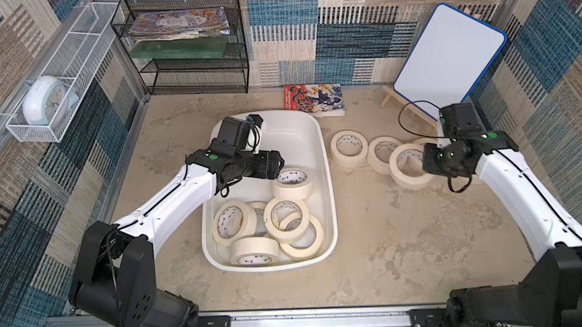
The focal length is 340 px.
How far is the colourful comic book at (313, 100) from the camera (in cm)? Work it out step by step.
Opposite edges: (283, 100), (343, 100)
Actual span ≈ 21.1 cm
Span in the image = 343 − 283 = 60 px
Distance = focal length × actual span / span in the image = 340 × 21.1 / 60 = 119.6 cm
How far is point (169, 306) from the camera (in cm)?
58.5
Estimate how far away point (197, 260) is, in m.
0.852
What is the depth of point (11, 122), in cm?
64.3
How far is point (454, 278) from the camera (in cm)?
82.7
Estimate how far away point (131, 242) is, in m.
0.454
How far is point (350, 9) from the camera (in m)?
1.044
